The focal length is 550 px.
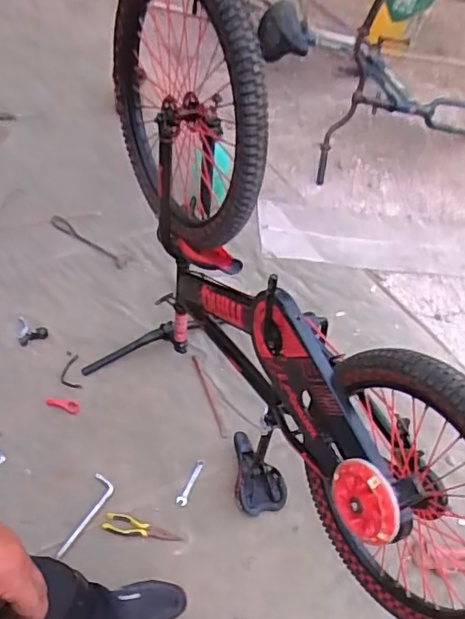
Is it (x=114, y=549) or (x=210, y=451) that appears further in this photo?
(x=210, y=451)

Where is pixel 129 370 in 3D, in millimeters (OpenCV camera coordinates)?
(-297, 182, 1550)

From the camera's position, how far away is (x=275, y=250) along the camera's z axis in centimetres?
196.9

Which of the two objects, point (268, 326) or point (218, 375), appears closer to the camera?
point (268, 326)

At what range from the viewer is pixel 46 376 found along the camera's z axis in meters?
1.504

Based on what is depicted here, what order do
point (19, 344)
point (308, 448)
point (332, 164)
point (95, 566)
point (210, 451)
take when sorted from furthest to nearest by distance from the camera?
point (332, 164), point (19, 344), point (210, 451), point (95, 566), point (308, 448)

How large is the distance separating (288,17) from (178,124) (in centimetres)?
118.9

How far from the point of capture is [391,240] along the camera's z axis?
2017 millimetres

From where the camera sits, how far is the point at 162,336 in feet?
5.275

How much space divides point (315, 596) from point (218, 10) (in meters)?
1.100

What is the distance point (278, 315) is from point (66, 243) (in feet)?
3.511

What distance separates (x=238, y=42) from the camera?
1012mm

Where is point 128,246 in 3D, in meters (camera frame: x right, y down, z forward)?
(-0.340, -0.164, 1.857)

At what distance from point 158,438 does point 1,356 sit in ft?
1.638

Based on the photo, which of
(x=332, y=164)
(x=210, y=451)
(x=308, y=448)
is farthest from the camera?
(x=332, y=164)

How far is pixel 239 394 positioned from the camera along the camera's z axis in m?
1.542

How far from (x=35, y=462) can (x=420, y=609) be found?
95.2cm

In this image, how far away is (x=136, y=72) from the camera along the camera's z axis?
137.2 cm

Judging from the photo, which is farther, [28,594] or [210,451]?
[210,451]

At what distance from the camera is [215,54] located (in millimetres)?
1036

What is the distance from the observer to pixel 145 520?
4.094ft

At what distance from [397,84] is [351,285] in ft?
2.791

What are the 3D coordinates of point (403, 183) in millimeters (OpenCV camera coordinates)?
(569, -373, 2189)
